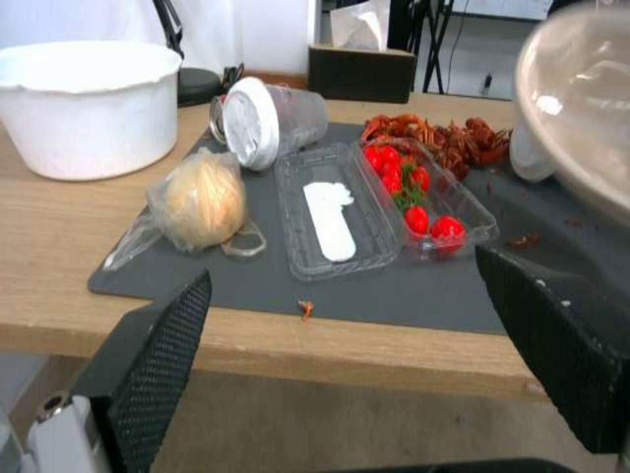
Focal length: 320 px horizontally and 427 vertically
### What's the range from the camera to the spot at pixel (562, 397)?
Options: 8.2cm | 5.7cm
8.2cm

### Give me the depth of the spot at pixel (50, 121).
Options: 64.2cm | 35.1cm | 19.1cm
35.1cm

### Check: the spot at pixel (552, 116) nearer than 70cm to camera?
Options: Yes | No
Yes

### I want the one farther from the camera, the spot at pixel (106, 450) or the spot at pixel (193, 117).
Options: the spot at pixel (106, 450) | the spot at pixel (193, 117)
the spot at pixel (193, 117)

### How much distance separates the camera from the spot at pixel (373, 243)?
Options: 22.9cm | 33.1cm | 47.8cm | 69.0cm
33.1cm

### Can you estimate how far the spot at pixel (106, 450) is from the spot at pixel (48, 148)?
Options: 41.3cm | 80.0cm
41.3cm

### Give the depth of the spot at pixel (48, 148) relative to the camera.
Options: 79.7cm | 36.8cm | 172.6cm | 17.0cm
36.8cm

